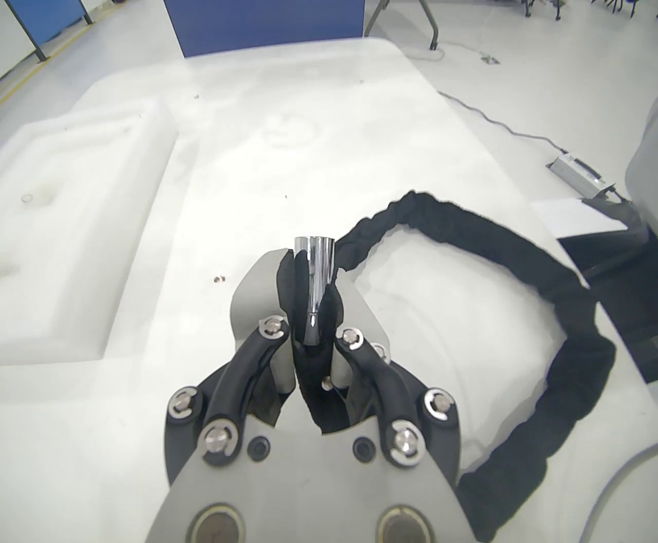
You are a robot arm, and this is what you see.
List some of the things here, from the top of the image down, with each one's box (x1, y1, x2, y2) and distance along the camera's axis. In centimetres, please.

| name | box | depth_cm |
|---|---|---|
| blue partition panel | [164, 0, 364, 57] | 47.8 |
| small metal screw | [264, 318, 281, 335] | 8.6 |
| small metal screw | [342, 329, 359, 345] | 8.6 |
| small metal screw | [432, 393, 452, 413] | 7.2 |
| small metal screw | [204, 427, 230, 454] | 5.8 |
| small metal screw | [394, 429, 418, 457] | 5.8 |

